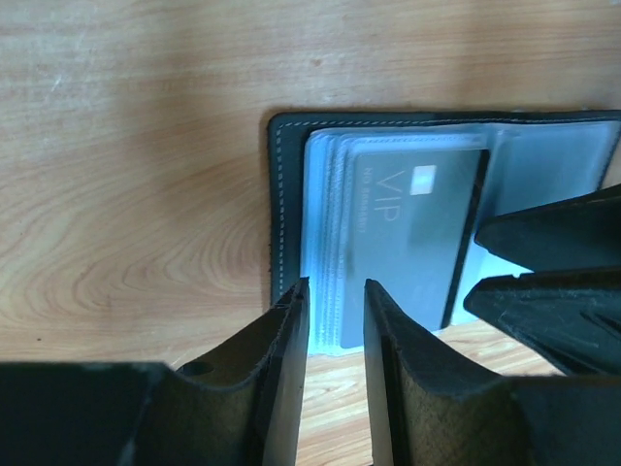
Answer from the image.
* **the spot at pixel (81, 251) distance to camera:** 6 inches
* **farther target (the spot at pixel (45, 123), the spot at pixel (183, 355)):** The spot at pixel (183, 355)
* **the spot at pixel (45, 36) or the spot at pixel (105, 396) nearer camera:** The spot at pixel (105, 396)
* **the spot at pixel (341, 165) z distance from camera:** 5 inches
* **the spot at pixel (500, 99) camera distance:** 6 inches
